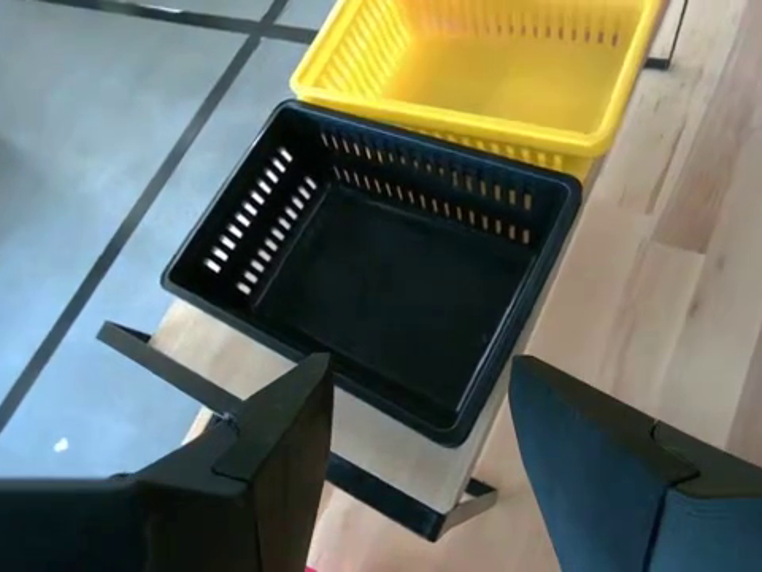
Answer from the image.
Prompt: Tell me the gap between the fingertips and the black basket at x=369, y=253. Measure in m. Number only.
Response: 0.160

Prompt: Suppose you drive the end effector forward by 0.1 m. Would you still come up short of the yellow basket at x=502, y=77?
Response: Yes.

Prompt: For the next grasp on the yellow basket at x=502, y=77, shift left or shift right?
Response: right

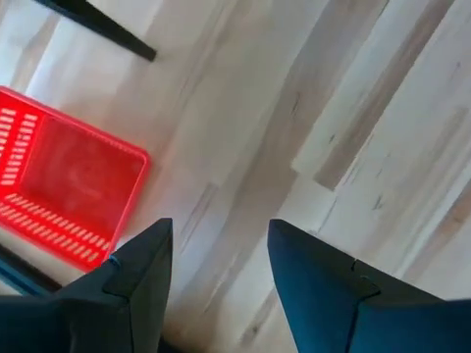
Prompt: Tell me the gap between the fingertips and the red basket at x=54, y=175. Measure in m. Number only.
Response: 0.266

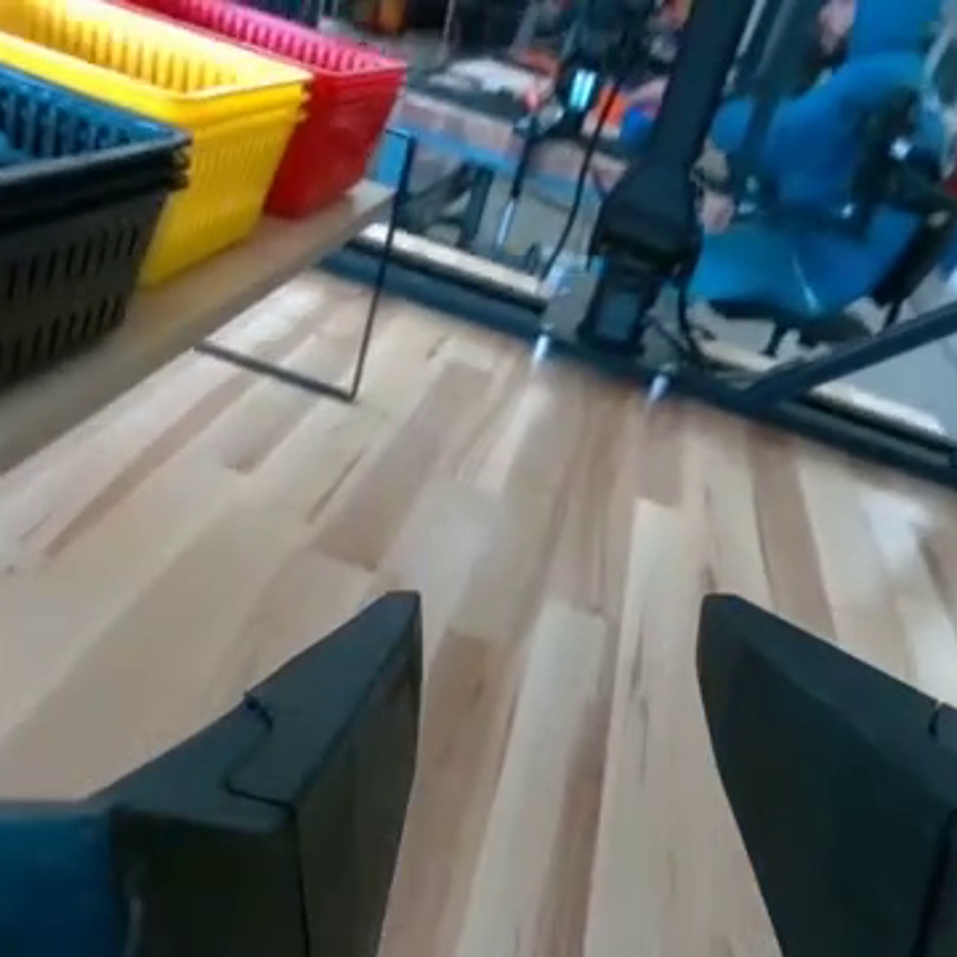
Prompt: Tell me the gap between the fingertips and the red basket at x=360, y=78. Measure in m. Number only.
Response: 0.369

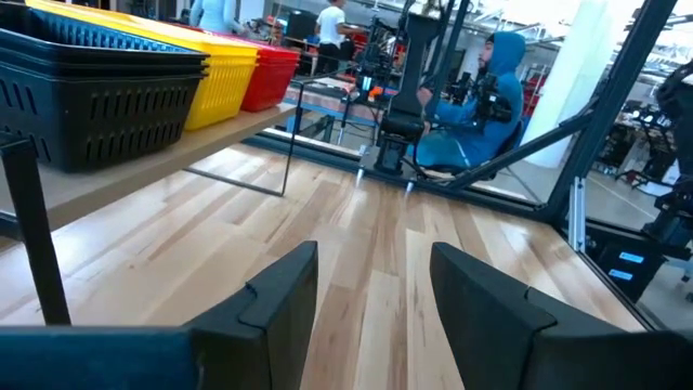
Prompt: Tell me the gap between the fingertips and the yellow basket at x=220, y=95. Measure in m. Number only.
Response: 0.263

